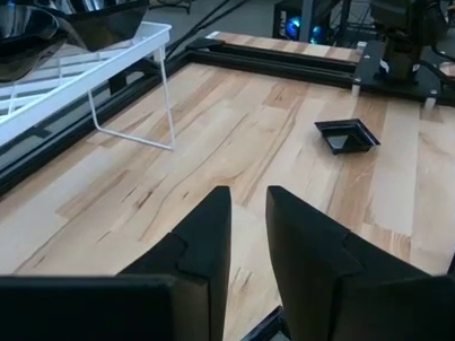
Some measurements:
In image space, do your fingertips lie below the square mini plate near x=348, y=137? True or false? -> True
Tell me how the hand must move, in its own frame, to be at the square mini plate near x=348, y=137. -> Right 155 mm, down 97 mm, forward 340 mm
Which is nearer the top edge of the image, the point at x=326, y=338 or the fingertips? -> The fingertips
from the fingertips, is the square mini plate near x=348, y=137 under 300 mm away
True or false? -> False
